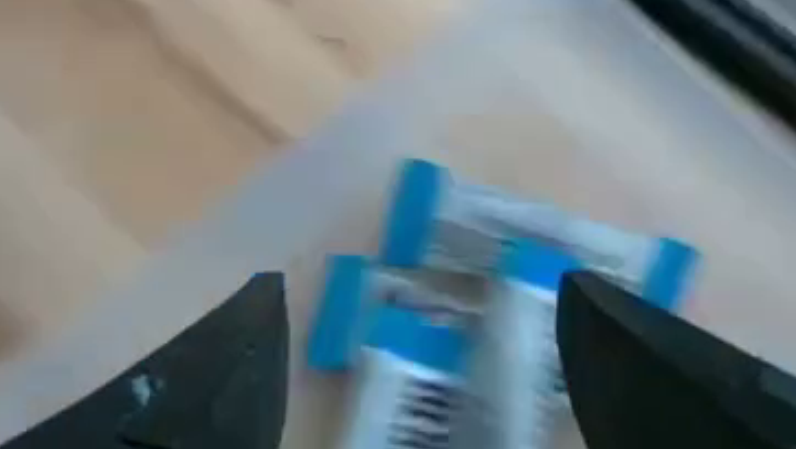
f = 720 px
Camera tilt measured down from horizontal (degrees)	71
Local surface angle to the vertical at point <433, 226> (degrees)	82
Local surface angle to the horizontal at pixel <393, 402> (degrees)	9
